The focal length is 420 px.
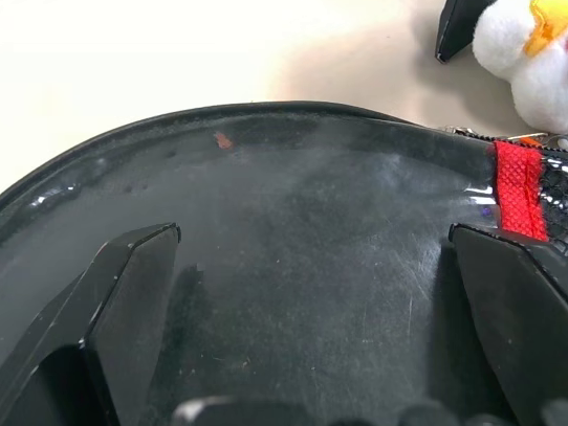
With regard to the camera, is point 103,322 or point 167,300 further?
point 167,300

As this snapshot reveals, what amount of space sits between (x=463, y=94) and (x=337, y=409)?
0.134 metres

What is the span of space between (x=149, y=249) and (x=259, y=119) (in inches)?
2.56

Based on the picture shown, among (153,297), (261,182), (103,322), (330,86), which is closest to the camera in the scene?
(103,322)

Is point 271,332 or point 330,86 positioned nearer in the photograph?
point 271,332

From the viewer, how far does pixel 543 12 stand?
129mm

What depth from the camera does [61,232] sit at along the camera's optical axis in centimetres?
12.1

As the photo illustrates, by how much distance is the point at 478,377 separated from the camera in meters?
0.089

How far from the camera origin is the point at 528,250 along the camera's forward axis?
0.249ft

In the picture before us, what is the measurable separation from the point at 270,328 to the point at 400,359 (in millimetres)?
30

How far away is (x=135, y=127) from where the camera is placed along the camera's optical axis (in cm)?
14.0

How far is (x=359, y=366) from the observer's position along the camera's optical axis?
0.307 feet

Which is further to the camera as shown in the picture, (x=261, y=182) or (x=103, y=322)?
(x=261, y=182)

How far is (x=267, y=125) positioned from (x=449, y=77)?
0.089 m

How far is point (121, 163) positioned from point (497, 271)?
11.2cm

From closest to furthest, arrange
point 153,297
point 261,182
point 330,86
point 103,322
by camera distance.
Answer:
point 103,322 < point 153,297 < point 261,182 < point 330,86

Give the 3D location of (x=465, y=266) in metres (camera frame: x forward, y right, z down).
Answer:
(0.100, 0.043, 0.013)

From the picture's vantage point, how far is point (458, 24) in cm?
16.2

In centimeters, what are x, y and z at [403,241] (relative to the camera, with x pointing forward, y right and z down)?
(11.0, 3.2, 0.7)

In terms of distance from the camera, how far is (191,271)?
0.362 ft

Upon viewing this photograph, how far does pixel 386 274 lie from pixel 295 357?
31 millimetres

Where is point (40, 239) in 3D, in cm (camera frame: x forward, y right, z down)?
(12.0, -7.1, 0.8)

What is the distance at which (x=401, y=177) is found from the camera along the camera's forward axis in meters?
0.121
